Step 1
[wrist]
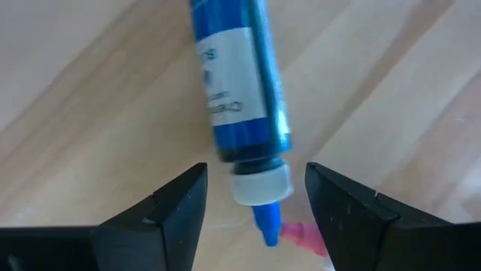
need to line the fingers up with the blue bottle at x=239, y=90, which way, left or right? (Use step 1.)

left

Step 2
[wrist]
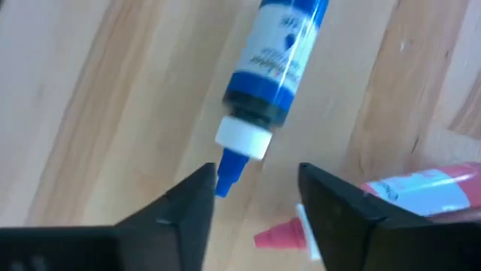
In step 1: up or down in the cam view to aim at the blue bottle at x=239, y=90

up

